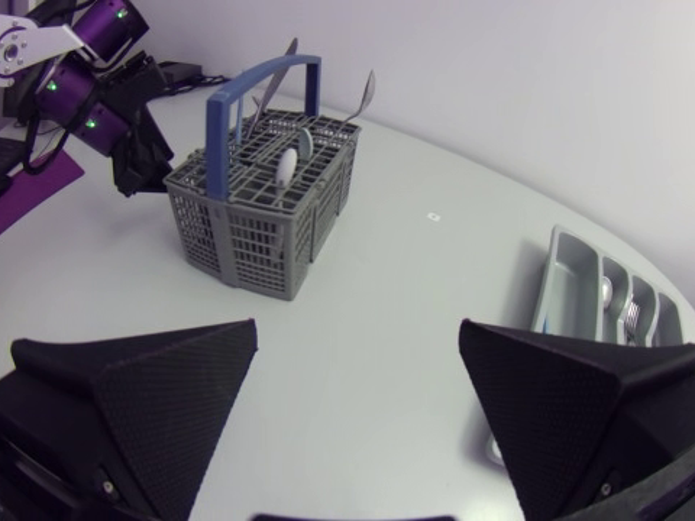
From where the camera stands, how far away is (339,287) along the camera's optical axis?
372 mm

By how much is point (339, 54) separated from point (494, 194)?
1.594 ft

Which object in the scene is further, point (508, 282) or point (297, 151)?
point (508, 282)

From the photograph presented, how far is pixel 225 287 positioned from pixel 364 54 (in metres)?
0.605

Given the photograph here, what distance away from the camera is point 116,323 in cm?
29.1

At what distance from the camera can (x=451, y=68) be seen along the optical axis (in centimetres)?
57.1

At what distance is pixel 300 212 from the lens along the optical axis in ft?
0.904

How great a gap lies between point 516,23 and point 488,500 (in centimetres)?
72.3

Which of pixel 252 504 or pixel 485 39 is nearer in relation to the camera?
pixel 252 504

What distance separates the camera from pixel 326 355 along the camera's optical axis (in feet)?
1.015

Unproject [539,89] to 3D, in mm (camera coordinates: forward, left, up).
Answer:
(497, -372, 331)

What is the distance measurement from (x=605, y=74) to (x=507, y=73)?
0.680ft

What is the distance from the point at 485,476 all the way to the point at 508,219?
421 millimetres

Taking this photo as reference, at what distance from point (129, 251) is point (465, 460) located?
0.450 meters

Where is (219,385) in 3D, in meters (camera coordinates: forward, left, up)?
(0.078, 0.034, -0.033)

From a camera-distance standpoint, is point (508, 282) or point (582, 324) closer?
point (582, 324)

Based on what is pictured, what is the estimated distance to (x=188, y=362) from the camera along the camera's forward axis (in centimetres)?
6.5

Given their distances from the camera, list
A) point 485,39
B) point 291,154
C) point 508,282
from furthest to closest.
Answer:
point 485,39 → point 508,282 → point 291,154

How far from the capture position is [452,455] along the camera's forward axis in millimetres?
247

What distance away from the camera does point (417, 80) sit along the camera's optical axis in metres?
0.623

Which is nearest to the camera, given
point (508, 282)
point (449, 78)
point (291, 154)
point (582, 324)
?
point (291, 154)

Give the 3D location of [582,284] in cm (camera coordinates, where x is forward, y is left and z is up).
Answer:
(39.5, -34.5, -4.0)

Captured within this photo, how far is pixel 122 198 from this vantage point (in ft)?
1.425
